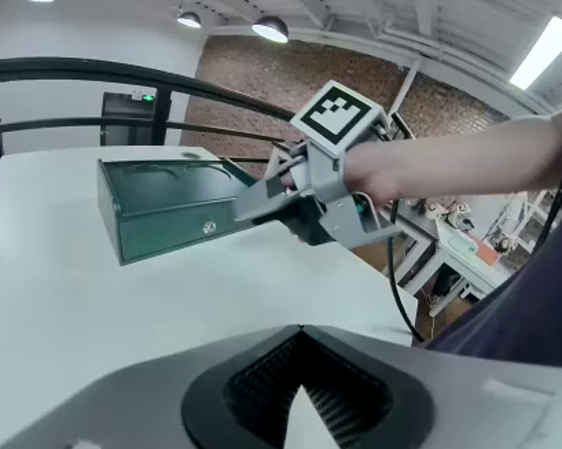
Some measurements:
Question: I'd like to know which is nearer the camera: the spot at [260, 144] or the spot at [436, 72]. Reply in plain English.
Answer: The closer one is the spot at [436, 72].

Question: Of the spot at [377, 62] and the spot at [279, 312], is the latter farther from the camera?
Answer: Nope.

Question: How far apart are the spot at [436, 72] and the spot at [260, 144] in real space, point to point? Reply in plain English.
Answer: ~248 cm

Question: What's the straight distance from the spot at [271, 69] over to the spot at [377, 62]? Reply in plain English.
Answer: Straight line: 157 cm.

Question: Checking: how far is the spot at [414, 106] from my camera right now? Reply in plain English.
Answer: About 187 cm.

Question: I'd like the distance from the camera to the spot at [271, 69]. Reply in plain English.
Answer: Roughly 277 cm from the viewpoint.

